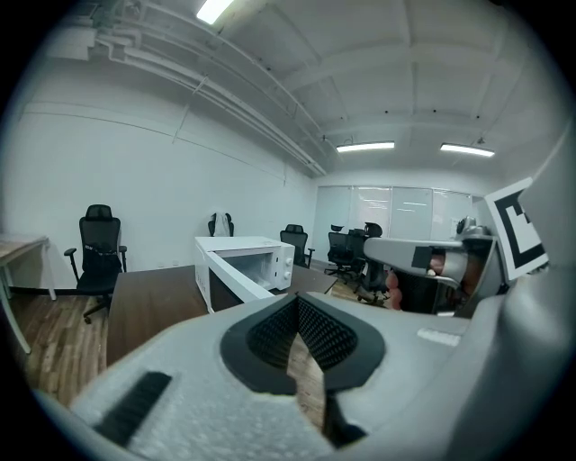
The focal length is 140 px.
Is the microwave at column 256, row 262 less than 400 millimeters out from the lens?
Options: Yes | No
No

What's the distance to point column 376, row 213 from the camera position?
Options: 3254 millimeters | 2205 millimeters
3254 millimeters

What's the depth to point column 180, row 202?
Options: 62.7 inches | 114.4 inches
62.7 inches

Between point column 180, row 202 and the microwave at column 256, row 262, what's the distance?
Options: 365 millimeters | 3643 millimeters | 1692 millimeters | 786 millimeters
1692 millimeters

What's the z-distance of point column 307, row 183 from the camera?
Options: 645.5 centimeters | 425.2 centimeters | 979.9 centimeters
425.2 centimeters

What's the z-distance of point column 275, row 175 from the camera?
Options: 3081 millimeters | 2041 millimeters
3081 millimeters

